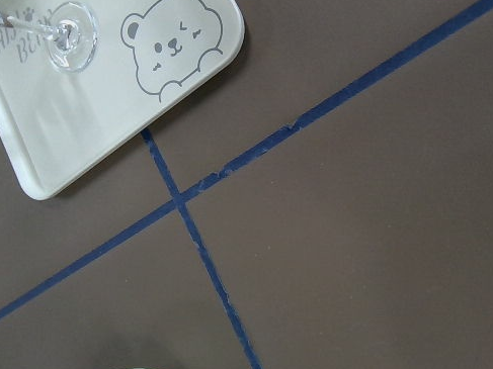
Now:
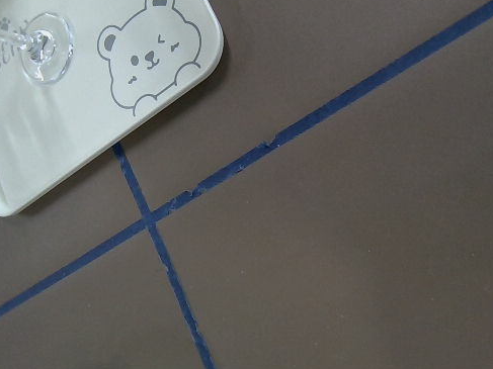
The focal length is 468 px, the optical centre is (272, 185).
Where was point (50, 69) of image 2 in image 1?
[76, 57]
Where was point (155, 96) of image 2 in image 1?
[179, 82]
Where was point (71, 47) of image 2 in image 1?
[95, 35]
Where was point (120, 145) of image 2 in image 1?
[148, 130]
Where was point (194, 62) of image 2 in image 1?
[217, 48]
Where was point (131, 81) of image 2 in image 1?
[155, 68]
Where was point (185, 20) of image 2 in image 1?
[206, 7]
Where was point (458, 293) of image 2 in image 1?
[473, 264]
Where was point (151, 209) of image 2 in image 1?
[180, 190]
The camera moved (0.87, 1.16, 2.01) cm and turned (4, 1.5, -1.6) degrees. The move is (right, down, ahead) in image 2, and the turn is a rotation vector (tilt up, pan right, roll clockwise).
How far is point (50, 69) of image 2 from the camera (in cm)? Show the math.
In image 1: (76, 57)
Lens distortion: small
Without the rotation = (76, 57) rotated by (-4, -1.5, 1.6) degrees = (68, 85)
Disparity in x = 68 − 50 = 18 px
Pixels from centre = 68 − 272 = -204 px
Depth = (focal length × move right − pixels from centre × move ahead) / disparity = (468 × 0.87 − (-204) × 2.01) / 18 = (407.16 − (-410.04)) / 18 = 817.2 / 18 = 45.4 cm
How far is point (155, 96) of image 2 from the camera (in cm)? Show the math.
In image 1: (179, 82)
Lens distortion: small
Without the rotation = (179, 82) rotated by (-4, -1.5, 1.6) degrees = (170, 113)
Disparity in y = 113 − 96 = 17 px
Pixels from centre = 113 − 185 = -72 px
Depth = (focal length × move down − pixels from centre × move ahead) / disparity = (468 × 1.16 − (-72) × 2.01) / 17 = (542.88 − (-144.72)) / 17 = 687.6 / 17 = 40.4 cm
